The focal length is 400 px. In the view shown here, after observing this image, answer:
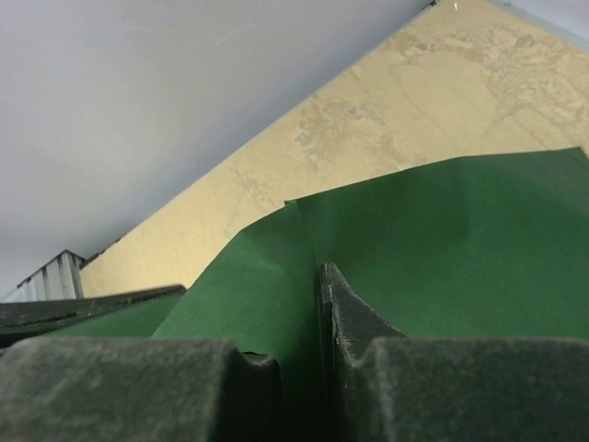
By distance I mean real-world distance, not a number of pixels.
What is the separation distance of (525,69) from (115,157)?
541 millimetres

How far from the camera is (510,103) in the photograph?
17.60 inches

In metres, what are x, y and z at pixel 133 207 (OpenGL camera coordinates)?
(-0.245, 0.020, -0.623)

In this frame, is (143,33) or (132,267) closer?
(143,33)

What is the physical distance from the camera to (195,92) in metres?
0.548

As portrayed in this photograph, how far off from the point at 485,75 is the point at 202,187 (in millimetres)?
406

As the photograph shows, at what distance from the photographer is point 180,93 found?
54.1 centimetres

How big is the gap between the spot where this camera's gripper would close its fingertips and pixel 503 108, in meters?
0.409

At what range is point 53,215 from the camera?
1.897 feet

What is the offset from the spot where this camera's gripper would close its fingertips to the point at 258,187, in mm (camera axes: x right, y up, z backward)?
(-56, 63, -394)

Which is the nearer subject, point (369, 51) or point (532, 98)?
point (532, 98)

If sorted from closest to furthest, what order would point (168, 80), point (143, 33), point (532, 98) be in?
point (532, 98)
point (143, 33)
point (168, 80)

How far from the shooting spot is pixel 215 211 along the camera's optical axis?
552mm

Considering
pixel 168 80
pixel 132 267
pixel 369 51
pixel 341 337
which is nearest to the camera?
pixel 341 337

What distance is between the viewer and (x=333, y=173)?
502mm

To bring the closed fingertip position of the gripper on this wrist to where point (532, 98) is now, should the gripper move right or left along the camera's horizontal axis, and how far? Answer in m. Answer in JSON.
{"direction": "right", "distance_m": 0.266}

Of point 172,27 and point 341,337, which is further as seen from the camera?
point 172,27

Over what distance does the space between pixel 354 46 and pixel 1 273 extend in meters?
0.625

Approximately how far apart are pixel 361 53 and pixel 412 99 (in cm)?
14.6

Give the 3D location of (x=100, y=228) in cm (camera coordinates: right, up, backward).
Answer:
(-29.8, -1.2, -62.7)

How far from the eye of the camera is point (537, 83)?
1.460 ft

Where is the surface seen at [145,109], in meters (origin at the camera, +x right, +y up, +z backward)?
(-0.195, 0.147, -0.535)

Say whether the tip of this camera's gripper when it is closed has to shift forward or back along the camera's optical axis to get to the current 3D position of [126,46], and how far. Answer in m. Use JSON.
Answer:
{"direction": "forward", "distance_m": 0.323}

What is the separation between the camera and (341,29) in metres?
0.584

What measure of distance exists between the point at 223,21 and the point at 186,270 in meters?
0.317

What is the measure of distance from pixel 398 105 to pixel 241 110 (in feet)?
0.756

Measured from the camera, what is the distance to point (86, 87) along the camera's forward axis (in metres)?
0.484
